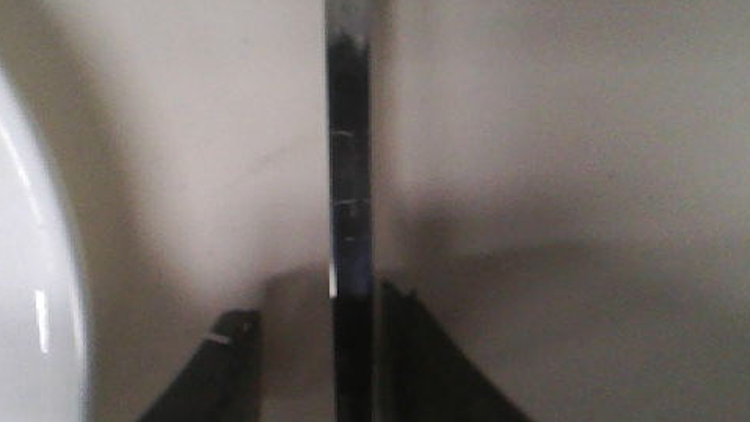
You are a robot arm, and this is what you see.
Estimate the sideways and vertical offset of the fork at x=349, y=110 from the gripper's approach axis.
It's 0.1 in right and 1.3 in up in the gripper's frame.
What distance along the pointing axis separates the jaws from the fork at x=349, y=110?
Close to 0.8 in.
